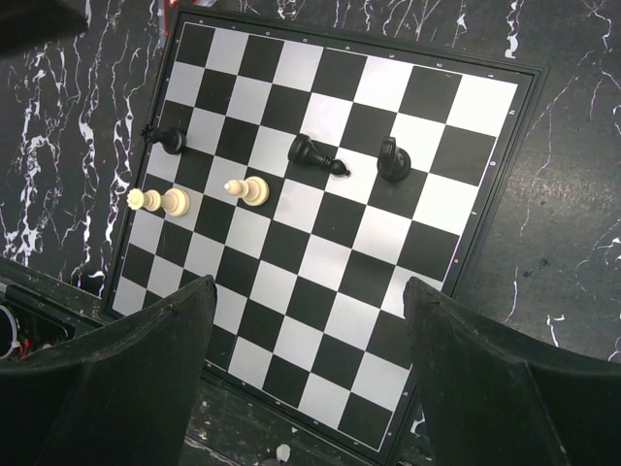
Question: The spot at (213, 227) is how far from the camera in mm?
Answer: Somewhere near 338 millimetres.

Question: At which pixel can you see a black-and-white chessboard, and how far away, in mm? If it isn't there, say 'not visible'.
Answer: (320, 243), 303 millimetres

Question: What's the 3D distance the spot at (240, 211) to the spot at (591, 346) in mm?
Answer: Roughly 280 millimetres.

